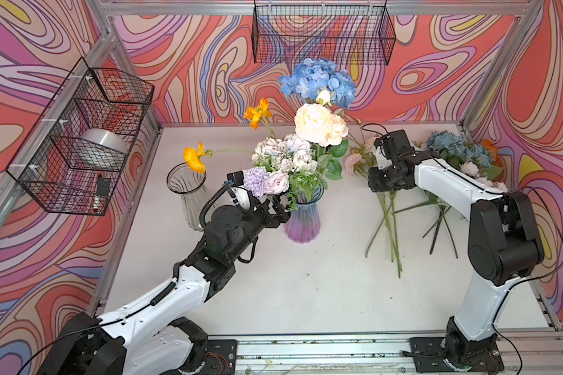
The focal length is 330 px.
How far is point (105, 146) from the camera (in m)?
0.708
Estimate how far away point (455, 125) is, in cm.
126.5
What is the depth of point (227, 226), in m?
0.595
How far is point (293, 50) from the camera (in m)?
1.058
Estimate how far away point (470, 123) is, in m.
1.267
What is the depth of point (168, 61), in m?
1.072
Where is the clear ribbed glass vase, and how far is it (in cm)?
(190, 182), 84.6 cm
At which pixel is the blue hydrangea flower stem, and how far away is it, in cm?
(310, 77), 68.8 cm
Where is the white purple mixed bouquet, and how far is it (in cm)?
(285, 165), 70.3 cm
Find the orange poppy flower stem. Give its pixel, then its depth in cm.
(257, 114), 69.6 cm
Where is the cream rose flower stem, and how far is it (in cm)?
(319, 126), 63.8 cm
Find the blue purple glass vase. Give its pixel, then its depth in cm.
(302, 225), 88.2 cm
